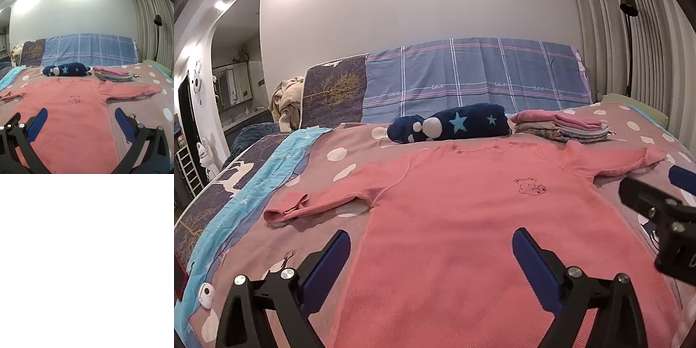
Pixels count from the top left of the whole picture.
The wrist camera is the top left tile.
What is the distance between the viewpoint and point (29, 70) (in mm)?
675

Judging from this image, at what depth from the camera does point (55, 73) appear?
0.585 meters

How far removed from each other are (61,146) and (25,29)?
6.093ft

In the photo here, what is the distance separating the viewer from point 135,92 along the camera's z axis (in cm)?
34.3

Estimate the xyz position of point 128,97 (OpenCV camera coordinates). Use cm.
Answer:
(17.1, 4.4, 30.9)

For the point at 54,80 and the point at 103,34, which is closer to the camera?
the point at 54,80

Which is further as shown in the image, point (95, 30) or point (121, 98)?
point (95, 30)

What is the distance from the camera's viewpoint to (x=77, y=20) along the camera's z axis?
100.2 centimetres

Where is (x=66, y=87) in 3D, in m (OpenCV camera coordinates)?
(-0.104, 0.005, 0.407)

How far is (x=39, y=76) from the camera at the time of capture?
63.5 centimetres

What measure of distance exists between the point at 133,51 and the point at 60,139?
4.603 ft

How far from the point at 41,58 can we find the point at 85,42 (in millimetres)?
706

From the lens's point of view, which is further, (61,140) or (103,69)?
(103,69)

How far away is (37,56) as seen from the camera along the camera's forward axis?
3.395ft

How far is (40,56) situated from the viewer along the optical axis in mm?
1040

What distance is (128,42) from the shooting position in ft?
3.531

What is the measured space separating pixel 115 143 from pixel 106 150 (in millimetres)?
30
